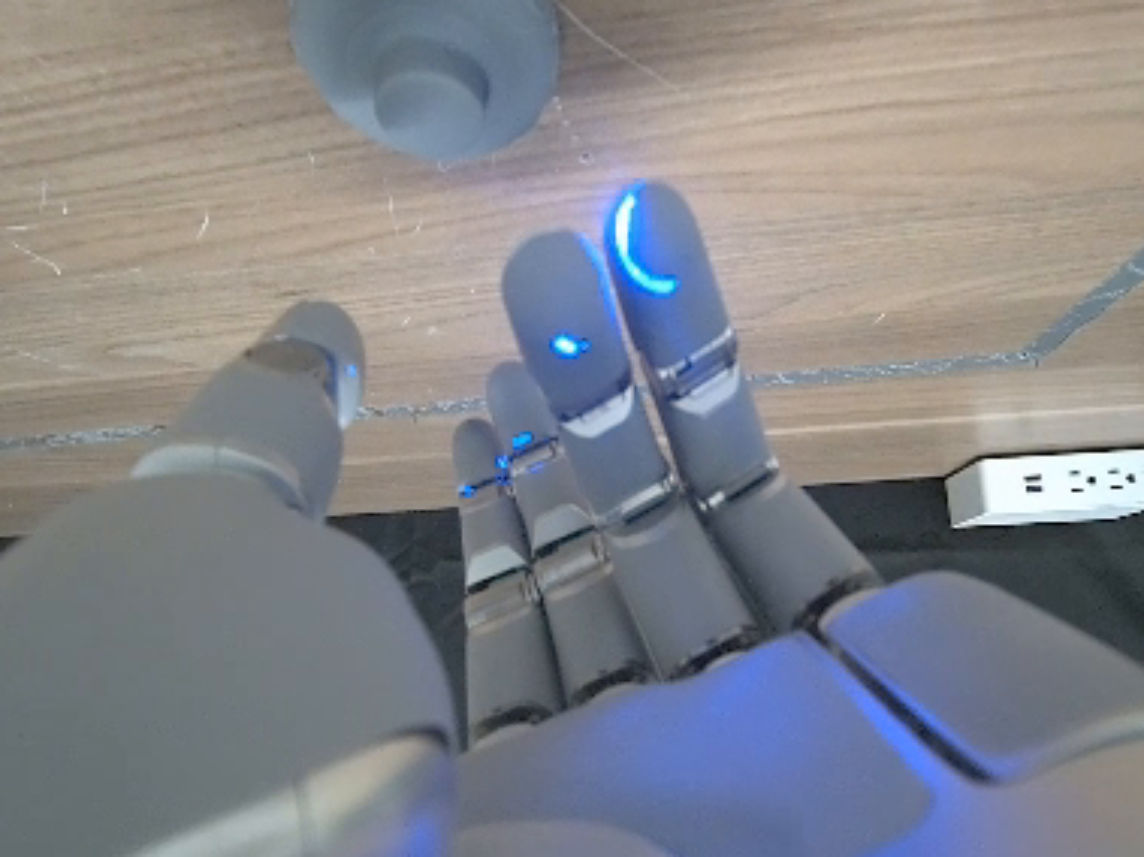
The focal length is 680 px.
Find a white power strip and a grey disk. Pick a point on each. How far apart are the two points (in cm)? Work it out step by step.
White power strip: pixel (1064, 478), depth ~ 54.8 cm
Grey disk: pixel (424, 46), depth ~ 14.5 cm
Gap across the image ~ 42.2 cm
Depth gap = 54.8 - 14.5 = 40.3 cm
Straight-line distance = sqrt(gap across the image**2 + depth gap**2) = sqrt(42.2**2 + 40.3**2) = 58.4 cm
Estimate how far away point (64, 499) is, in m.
0.567
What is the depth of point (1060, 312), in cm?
32.0
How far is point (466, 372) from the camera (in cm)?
36.1
